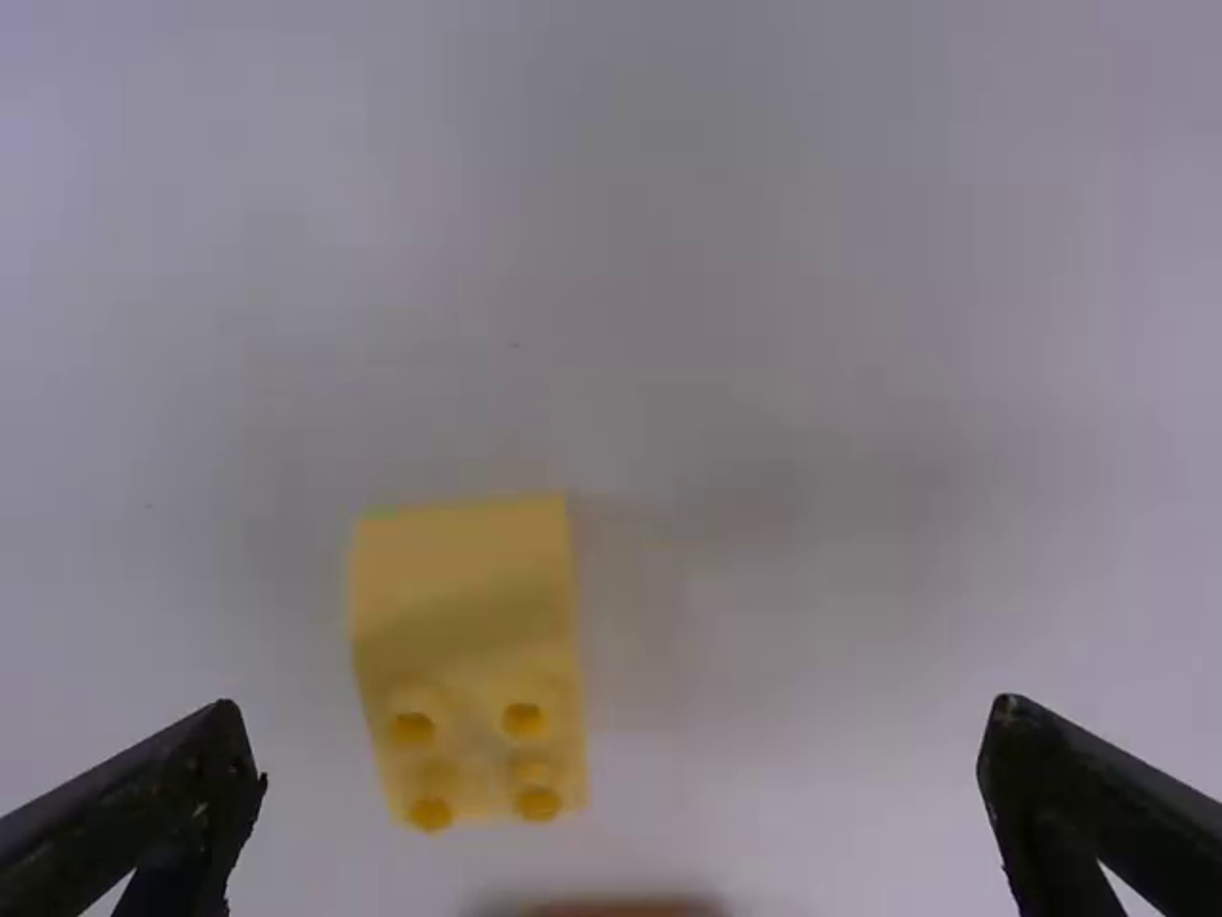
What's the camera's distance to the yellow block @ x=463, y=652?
Depth: 0.098 m.

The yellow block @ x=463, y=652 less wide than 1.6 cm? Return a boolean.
false

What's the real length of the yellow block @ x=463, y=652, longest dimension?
Best guess, 0.048 m.

